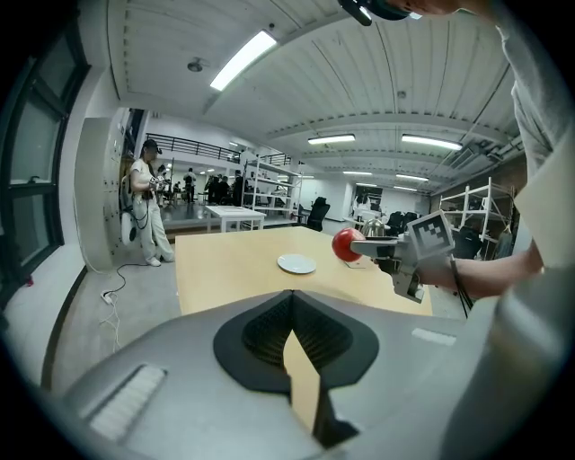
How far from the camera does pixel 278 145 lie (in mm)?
3945

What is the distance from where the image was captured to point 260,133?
336.9 cm

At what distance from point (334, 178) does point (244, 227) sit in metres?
3.890

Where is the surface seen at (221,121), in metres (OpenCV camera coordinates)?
(-1.578, -2.439, 2.493)

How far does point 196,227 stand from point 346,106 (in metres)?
3.917

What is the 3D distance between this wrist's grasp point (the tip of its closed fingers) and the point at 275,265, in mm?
398

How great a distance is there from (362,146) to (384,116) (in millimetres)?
1756

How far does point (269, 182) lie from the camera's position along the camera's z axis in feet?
12.098

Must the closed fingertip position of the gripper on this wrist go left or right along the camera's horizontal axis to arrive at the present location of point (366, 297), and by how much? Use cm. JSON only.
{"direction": "right", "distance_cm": 22.1}

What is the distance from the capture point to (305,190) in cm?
573.3

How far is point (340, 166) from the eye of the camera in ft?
16.614

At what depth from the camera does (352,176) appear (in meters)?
5.095

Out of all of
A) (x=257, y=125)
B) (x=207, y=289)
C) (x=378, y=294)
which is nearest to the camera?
(x=207, y=289)

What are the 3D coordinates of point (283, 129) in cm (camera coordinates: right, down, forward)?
(-15.4, -258.1, 316.8)

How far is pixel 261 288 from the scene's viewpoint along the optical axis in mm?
351

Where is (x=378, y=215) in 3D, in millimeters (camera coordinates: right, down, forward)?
(1713, -211, 2313)

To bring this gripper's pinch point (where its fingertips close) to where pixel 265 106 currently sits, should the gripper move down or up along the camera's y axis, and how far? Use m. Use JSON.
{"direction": "up", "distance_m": 2.498}

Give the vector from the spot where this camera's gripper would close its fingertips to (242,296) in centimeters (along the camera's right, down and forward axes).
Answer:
(-12.7, 12.4, 20.0)

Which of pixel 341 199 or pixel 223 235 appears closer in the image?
pixel 223 235

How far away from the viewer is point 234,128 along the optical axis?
2.807 meters

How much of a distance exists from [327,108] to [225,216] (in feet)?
8.738

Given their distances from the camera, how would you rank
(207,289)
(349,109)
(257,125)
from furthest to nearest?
(257,125)
(349,109)
(207,289)

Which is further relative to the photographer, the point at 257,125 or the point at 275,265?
the point at 257,125

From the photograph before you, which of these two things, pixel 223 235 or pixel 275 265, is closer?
pixel 275 265

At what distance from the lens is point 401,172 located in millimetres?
4090

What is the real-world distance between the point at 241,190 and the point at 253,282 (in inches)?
146.76

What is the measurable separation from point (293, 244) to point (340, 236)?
469 mm
